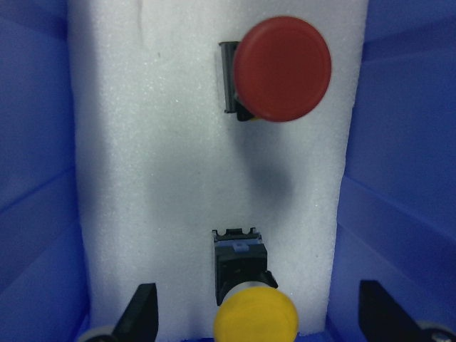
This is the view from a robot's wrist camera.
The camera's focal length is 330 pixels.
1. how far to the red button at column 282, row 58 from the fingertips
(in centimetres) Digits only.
10.7
